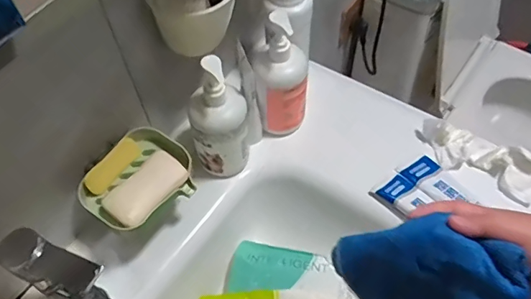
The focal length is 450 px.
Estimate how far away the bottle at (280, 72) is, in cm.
60.8
